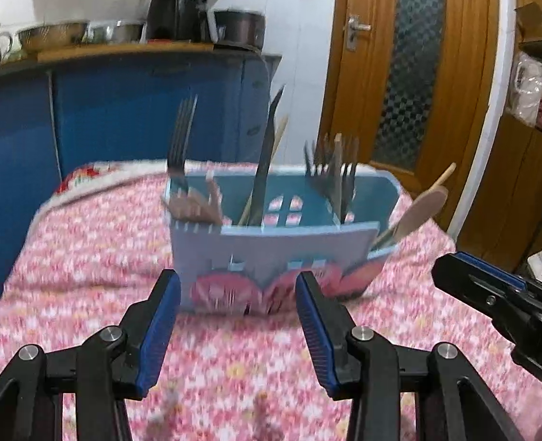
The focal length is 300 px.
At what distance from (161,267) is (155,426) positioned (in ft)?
0.538

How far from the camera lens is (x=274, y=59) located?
1.370m

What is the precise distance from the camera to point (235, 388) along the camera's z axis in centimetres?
18.3

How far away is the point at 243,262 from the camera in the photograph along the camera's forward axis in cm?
19.8

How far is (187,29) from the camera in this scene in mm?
934

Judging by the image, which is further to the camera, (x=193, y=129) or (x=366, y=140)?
(x=366, y=140)

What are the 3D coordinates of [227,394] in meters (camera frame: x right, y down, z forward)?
(-0.027, 0.121, 0.178)

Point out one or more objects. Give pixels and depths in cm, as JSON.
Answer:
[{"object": "pink floral tablecloth", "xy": [89, 296], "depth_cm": 24.4}, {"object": "wooden door", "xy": [415, 41], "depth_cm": 111.0}, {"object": "light blue utensil caddy", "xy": [281, 248], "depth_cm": 19.2}, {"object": "wooden spoon", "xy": [420, 209], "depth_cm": 22.9}, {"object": "dark knife", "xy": [267, 166], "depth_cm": 19.8}]

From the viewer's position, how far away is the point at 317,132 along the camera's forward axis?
153.5 cm

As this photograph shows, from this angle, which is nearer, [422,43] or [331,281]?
[331,281]

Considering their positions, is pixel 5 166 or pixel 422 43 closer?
pixel 5 166

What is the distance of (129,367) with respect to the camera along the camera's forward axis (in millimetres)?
66

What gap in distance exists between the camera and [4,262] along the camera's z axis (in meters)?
0.379

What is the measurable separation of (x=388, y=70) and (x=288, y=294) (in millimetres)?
1384

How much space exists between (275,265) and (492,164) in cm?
144.4

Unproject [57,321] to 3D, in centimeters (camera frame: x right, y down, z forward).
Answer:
(-17.6, 8.9, 18.9)

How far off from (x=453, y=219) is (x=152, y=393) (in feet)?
5.605

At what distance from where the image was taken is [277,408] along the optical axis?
0.174 meters
